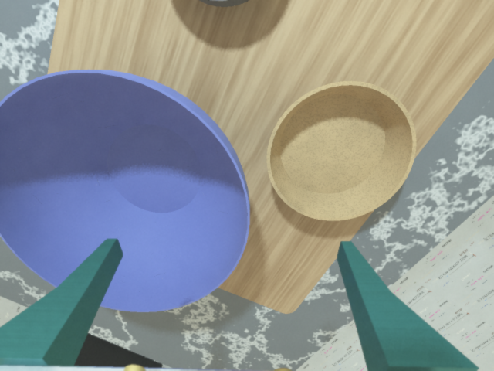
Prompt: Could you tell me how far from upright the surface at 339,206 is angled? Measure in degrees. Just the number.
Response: 19

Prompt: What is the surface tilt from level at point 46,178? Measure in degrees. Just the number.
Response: 57

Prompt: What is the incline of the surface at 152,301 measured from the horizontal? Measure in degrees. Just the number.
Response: 87

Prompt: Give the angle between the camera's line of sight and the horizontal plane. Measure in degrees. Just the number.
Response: 65

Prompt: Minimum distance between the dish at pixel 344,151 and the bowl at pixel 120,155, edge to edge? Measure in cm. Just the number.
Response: 2.5

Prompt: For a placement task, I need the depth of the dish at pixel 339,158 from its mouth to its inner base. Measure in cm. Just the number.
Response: 2.8

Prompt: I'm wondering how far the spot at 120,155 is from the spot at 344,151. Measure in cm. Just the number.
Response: 19.7

